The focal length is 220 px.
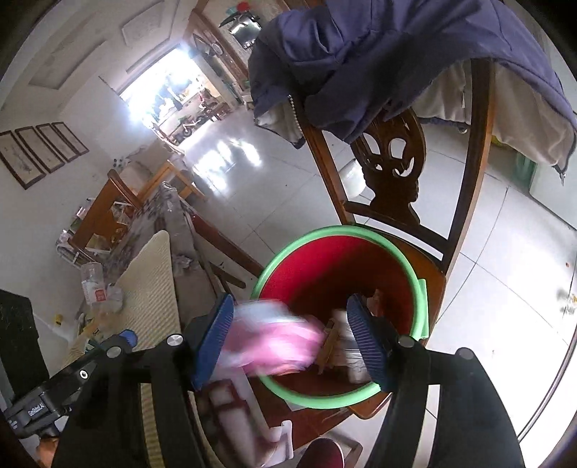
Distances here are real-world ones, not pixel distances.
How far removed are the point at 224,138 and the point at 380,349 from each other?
3701 mm

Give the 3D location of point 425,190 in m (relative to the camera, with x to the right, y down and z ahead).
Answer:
(0.736, -0.279, 1.012)

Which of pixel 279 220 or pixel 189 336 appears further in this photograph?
pixel 279 220

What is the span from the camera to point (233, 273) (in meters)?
1.369

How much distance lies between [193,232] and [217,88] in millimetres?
4927

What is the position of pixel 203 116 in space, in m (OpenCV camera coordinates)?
(-2.039, -2.996, 4.377)

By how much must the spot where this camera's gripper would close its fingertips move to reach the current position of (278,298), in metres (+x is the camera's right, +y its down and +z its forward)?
(-0.019, 0.059, 0.244)

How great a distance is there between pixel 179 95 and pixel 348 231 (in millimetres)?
5577

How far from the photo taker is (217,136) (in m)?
3.504

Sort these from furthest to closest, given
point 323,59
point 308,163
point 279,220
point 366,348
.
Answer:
point 308,163
point 279,220
point 323,59
point 366,348

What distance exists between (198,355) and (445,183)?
1323 millimetres

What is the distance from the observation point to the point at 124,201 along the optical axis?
0.714 m

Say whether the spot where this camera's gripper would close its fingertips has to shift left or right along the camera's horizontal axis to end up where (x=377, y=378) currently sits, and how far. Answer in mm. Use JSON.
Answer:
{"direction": "right", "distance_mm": 34}

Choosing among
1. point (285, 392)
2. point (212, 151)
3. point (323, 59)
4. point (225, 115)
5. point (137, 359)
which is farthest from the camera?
point (225, 115)

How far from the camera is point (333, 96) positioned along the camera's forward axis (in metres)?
0.289

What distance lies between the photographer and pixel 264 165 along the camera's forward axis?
2000 mm

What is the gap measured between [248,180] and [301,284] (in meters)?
1.761

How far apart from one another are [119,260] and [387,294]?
2.558 ft

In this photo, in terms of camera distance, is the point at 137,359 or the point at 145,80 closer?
the point at 137,359

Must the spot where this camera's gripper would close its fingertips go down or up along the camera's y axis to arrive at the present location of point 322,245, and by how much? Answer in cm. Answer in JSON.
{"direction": "up", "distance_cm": 3.2}

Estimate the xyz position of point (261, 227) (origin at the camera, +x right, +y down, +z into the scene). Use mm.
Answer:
(-187, -105, 1515)

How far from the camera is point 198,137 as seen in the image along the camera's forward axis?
13.951ft

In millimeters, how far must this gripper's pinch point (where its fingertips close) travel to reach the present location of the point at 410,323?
179

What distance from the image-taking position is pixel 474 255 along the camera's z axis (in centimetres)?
72.3

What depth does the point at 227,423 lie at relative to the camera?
159 millimetres

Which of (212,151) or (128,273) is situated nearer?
(128,273)

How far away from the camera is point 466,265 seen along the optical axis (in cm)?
72.4
